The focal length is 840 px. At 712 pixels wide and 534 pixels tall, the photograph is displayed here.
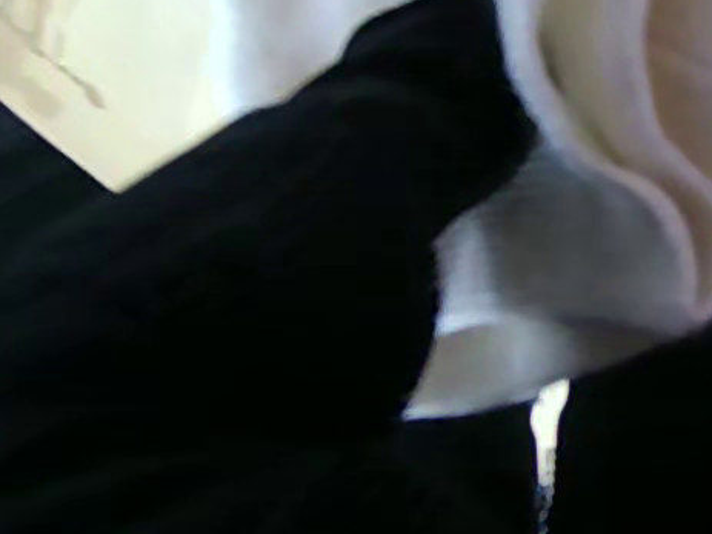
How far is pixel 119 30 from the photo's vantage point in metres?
0.627

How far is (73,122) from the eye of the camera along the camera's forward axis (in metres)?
0.685

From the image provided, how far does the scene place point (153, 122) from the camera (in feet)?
2.141

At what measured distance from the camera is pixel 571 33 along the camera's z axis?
8.7 cm
